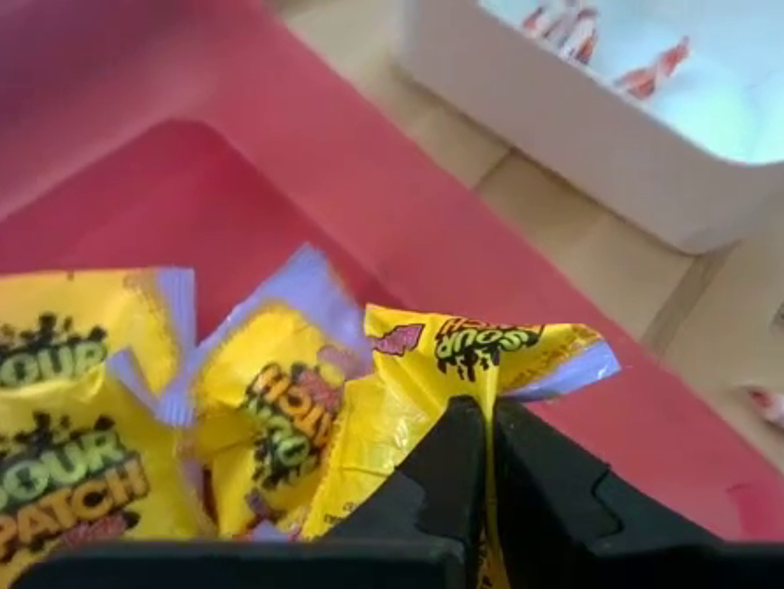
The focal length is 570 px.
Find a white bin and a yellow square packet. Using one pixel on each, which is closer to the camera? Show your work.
White bin: pixel (696, 159), depth ≈ 20.4 cm
Yellow square packet: pixel (255, 394), depth ≈ 16.2 cm
Compare the depths: 16.2 < 20.4
Closer to the camera: yellow square packet
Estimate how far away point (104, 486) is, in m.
0.15
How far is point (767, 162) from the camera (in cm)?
19.2
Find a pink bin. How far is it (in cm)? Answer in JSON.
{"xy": [115, 132], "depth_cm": 20.9}
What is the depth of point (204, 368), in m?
0.17
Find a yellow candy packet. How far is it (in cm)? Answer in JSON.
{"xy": [16, 331], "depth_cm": 16.3}
